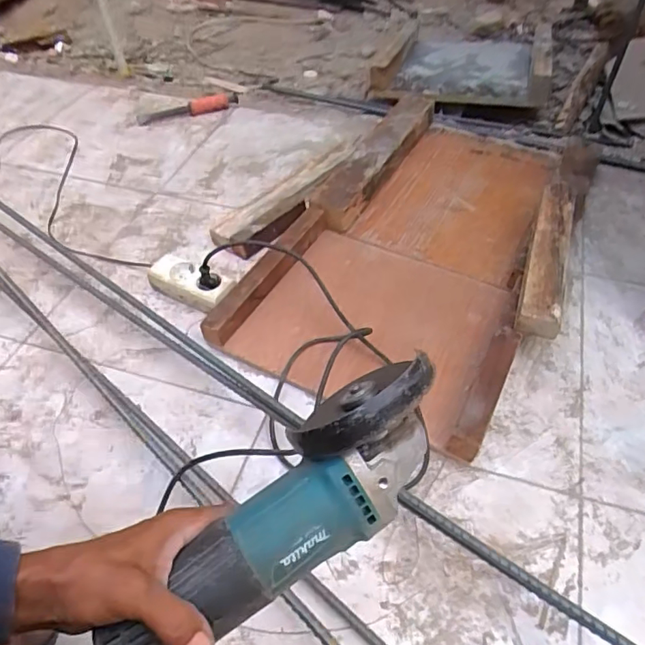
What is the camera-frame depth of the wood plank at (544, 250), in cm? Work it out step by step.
Edges: (564, 182), (535, 336)
Real size across the view ≈ 23.9 cm
Size in pixels = sqrt((564 - 535)^2 + (336 - 182)^2) = 157 px
Focal length ≈ 530 px
Depth = focal length * real size / size in pixels = 530 * 23.9 / 157 = 80.7 cm
